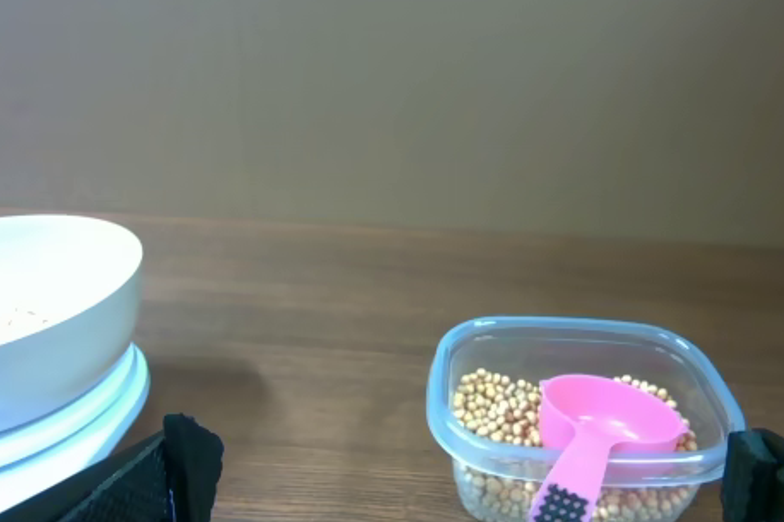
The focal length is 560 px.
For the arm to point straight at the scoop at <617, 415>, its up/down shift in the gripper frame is 13.8 cm down.
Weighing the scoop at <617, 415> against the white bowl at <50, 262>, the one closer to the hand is the scoop.
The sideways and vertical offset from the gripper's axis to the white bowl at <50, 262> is 28.7 cm left and 9.1 cm down.
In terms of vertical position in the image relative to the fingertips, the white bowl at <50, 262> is further up.
